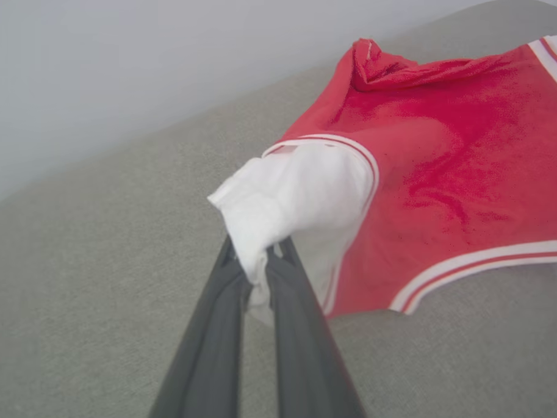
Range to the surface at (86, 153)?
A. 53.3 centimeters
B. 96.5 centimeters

A

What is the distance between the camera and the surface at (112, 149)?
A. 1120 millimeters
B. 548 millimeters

B

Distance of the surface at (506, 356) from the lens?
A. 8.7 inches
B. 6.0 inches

A

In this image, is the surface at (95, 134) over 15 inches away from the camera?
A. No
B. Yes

B

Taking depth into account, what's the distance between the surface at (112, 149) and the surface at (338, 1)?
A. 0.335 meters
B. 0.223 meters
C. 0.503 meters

C

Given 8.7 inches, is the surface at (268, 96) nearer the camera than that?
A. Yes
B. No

B

